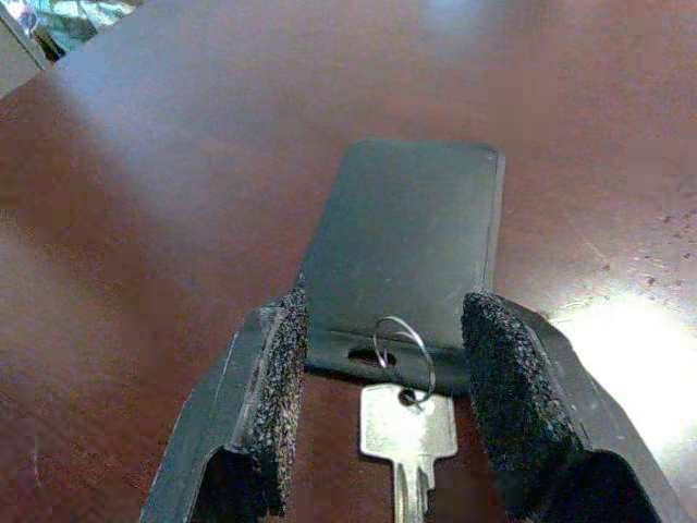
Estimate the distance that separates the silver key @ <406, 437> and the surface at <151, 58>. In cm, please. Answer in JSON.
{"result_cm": 28.9}
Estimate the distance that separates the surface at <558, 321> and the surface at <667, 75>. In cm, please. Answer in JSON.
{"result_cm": 13.6}
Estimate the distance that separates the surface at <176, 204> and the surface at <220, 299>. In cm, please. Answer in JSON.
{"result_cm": 6.0}
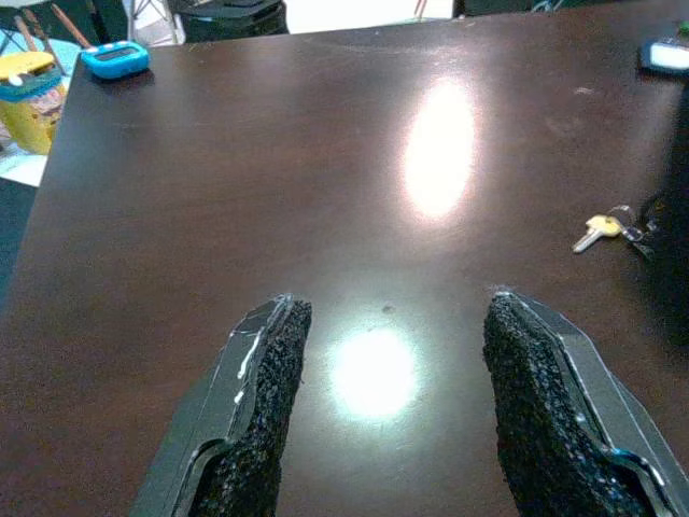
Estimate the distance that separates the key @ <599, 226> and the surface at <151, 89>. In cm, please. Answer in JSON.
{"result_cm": 45.9}
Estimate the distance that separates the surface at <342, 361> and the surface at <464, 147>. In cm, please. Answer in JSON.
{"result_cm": 24.6}
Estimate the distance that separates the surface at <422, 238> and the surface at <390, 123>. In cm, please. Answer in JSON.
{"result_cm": 16.6}
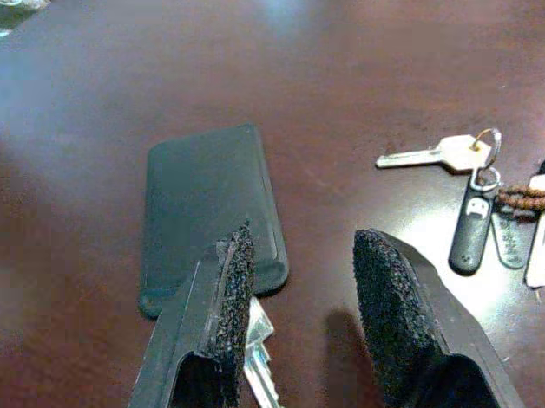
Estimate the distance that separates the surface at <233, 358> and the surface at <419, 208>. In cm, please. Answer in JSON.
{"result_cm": 10.5}
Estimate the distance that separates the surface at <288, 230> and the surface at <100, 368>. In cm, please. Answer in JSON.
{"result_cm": 8.7}
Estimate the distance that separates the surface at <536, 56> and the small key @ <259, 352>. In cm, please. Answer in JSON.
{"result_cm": 20.7}
